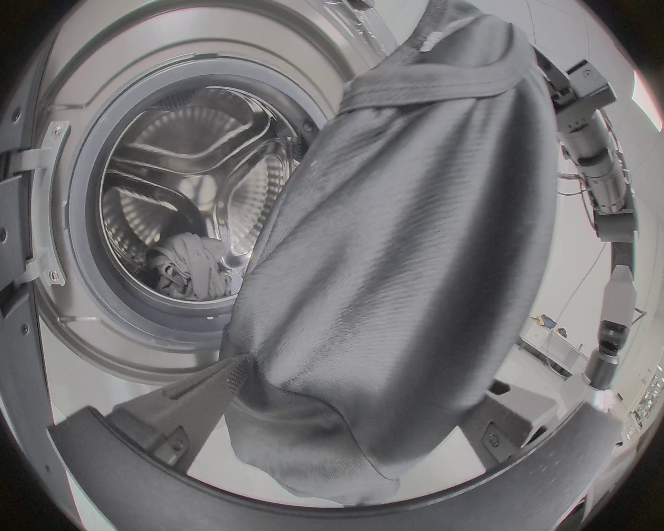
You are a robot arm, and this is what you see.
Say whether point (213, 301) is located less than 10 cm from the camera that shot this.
No
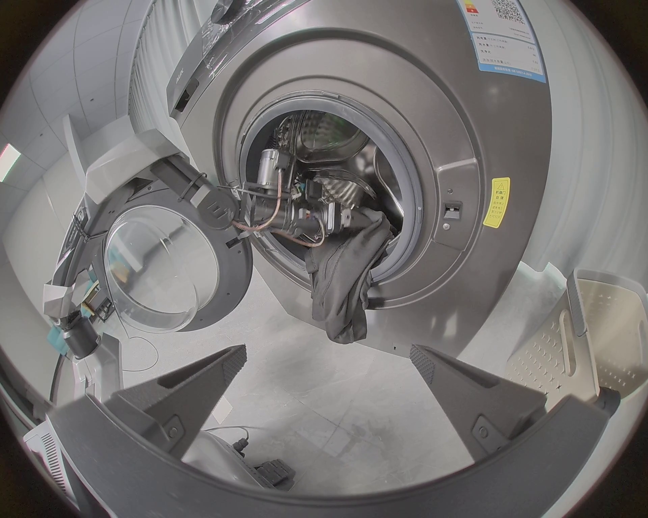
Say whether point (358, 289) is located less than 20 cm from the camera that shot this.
No
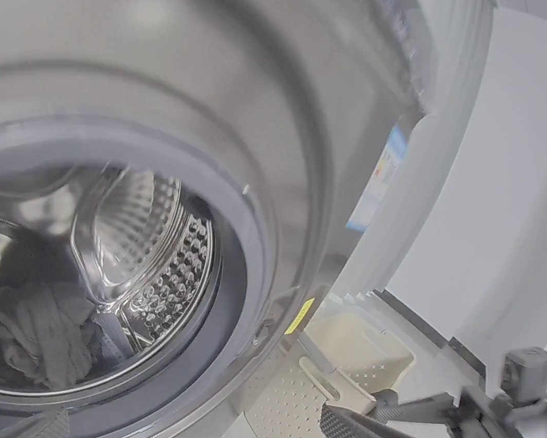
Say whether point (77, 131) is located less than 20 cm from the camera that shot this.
Yes
